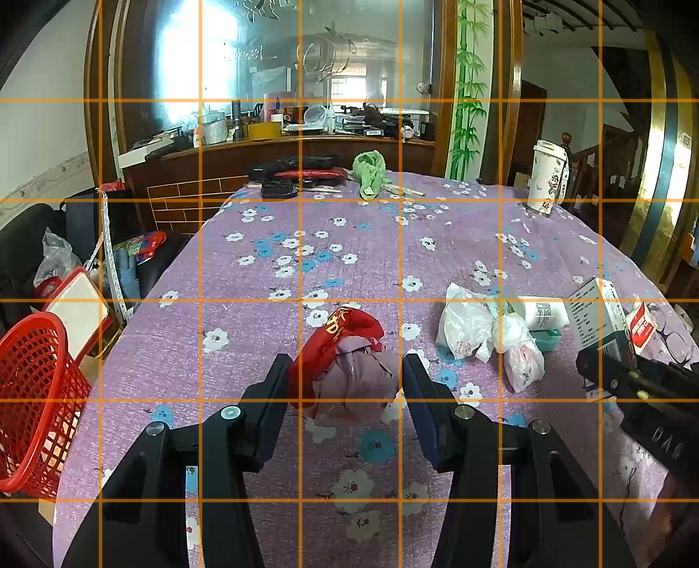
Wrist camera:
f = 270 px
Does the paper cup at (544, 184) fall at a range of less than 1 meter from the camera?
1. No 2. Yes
2.
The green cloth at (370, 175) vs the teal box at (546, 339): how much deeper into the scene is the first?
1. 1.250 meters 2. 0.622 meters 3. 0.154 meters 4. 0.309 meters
4.
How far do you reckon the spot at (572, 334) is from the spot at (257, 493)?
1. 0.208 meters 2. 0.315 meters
2.
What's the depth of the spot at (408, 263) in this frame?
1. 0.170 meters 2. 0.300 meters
2.
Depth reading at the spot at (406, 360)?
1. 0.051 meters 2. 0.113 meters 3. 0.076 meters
2.
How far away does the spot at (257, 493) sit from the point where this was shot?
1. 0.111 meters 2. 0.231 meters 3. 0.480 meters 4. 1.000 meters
1.
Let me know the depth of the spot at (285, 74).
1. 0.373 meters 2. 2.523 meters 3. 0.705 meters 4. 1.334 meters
3.
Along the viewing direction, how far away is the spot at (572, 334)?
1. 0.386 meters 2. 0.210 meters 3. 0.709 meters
2.
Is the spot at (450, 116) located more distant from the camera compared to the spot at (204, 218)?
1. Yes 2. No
2.
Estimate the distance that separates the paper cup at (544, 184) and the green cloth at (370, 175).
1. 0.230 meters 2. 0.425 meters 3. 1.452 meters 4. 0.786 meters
2.
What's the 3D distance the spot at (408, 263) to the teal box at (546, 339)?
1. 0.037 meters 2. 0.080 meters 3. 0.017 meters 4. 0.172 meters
4.
